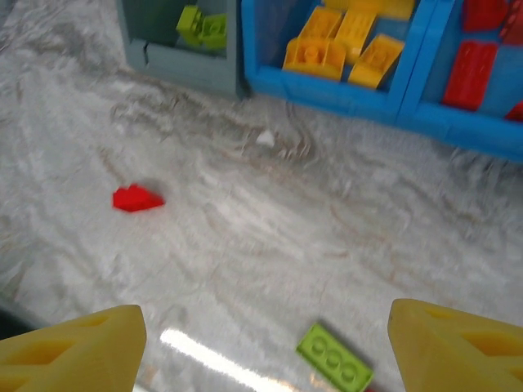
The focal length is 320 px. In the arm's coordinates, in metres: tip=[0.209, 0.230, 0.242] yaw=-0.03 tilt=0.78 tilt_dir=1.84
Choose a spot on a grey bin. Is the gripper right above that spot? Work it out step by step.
Grey bin: at (176, 69)
Where the gripper would land: (331, 299)
Error right in the image ≈ -0.146 m
Error up in the image ≈ 0.245 m
Image right, in the arm's axes = (cos(yaw), sin(yaw)) = (cos(-0.03), sin(-0.03)) = (1.000, -0.030)
Image up, in the arm's axes = (-sin(yaw), cos(yaw)) = (0.030, 1.000)
Move = error right · image right + error up · image up = -0.146 · (1.000, -0.030) + 0.245 · (0.030, 1.000) = (-0.139, 0.249) m
Goal = tip + move = (0.209, 0.230) + (-0.139, 0.249) = (0.070, 0.479) m
Length of the move = √((-0.139)² + 0.249²) = 0.285 m
Lined up (within 0.02 m)? 0.285 ≥ 0.02, so no
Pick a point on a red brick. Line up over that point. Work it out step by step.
Red brick: at (135, 198)
Where the gripper would land: (331, 299)
Error right in the image ≈ -0.200 m
Error up in the image ≈ 0.107 m
Image right, in the arm's axes = (cos(yaw), sin(yaw)) = (cos(-0.03), sin(-0.03)) = (1.000, -0.030)
Image up, in the arm's axes = (-sin(yaw), cos(yaw)) = (0.030, 1.000)
Move = error right · image right + error up · image up = -0.200 · (1.000, -0.030) + 0.107 · (0.030, 1.000) = (-0.197, 0.113) m
Goal = tip + move = (0.209, 0.230) + (-0.197, 0.113) = (0.012, 0.343) m
Length of the move = √((-0.197)² + 0.113²) = 0.227 m
Lined up already (within 0.02 m)? 0.227 ≥ 0.02, so no
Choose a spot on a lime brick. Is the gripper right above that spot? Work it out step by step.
Lime brick: at (335, 357)
Where the gripper would land: (331, 299)
Error right in the image ≈ 0.000 m
Error up in the image ≈ -0.049 m
Image right, in the arm's axes = (cos(yaw), sin(yaw)) = (cos(-0.03), sin(-0.03)) = (1.000, -0.030)
Image up, in the arm's axes = (-sin(yaw), cos(yaw)) = (0.030, 1.000)
Move = error right · image right + error up · image up = 0.000 · (1.000, -0.030) + (-0.049) · (0.030, 1.000) = (-0.001, -0.049) m
Goal = tip + move = (0.209, 0.230) + (-0.001, -0.049) = (0.208, 0.181) m
Length of the move = √((-0.001)² + (-0.049)²) = 0.049 m
Lined up (within 0.02 m)? 0.049 ≥ 0.02, so no
